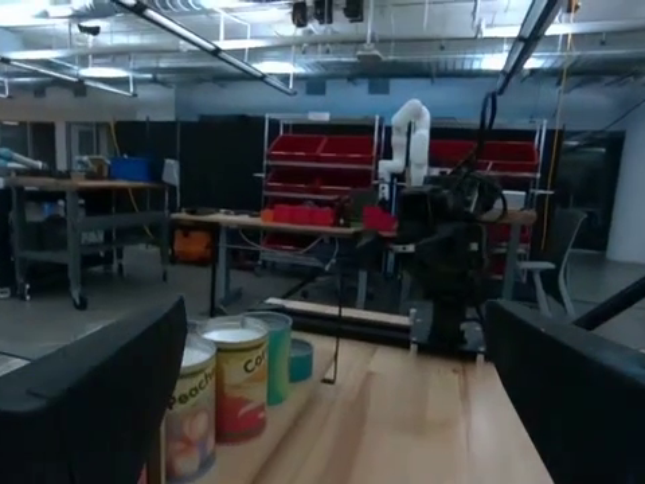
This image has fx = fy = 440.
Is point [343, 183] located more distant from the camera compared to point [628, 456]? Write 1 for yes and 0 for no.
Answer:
1
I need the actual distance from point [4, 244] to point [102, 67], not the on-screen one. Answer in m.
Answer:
2.57 meters
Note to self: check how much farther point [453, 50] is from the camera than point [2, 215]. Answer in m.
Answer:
1.07 meters
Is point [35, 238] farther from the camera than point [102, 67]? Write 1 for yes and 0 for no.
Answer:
0
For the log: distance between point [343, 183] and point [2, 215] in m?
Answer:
2.70 meters
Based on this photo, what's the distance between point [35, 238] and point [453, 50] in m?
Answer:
4.18 meters
